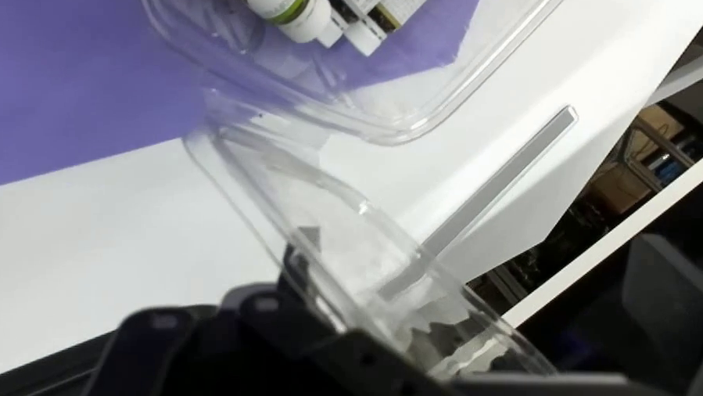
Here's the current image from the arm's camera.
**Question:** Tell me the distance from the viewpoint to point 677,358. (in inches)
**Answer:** 5.2 in

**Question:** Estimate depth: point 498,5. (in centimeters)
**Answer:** 33.9 cm

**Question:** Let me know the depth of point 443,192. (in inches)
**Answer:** 20.0 in

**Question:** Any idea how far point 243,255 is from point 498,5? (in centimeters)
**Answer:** 23.1 cm

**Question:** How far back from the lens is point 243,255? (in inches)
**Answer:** 15.5 in

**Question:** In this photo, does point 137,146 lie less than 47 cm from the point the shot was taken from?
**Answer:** Yes

